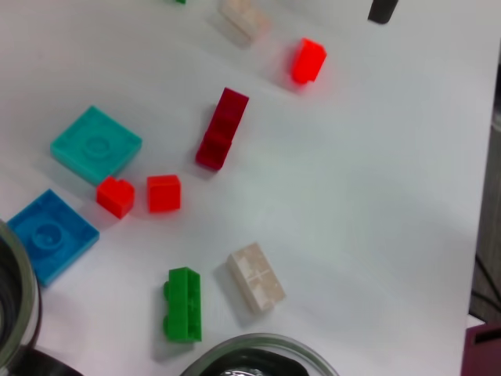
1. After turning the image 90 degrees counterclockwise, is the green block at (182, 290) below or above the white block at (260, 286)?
below
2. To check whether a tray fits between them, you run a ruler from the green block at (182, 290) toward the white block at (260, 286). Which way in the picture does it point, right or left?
right
